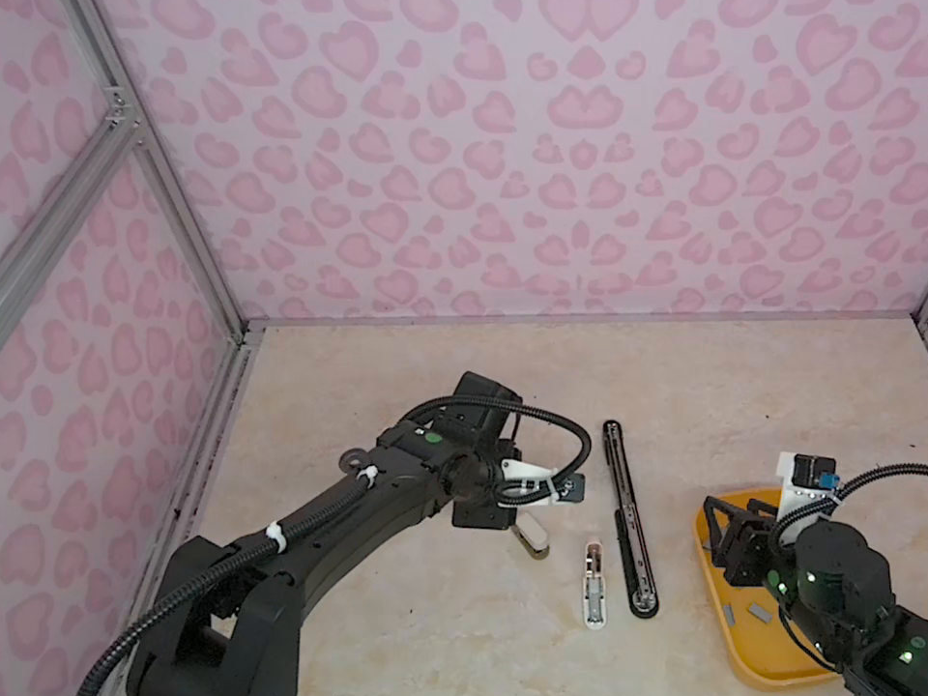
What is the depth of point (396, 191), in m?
1.08
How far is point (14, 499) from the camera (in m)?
0.77
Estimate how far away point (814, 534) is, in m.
0.62
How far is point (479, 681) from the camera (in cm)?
85.6
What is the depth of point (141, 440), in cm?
100.5
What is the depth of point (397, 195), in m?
1.09
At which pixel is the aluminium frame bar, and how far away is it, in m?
(112, 129), 0.911 m
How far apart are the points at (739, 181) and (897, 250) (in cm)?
31.1
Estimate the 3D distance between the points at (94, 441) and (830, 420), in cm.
102.0
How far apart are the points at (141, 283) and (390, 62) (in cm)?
46.3
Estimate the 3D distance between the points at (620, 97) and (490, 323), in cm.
43.8
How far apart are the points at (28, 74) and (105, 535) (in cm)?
55.2
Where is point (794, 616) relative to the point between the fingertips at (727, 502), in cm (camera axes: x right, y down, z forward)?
2.5, 8.0, -14.2
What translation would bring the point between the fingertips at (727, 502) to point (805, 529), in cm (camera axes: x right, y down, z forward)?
2.2, -0.7, -17.9
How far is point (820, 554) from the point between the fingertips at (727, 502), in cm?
20.6
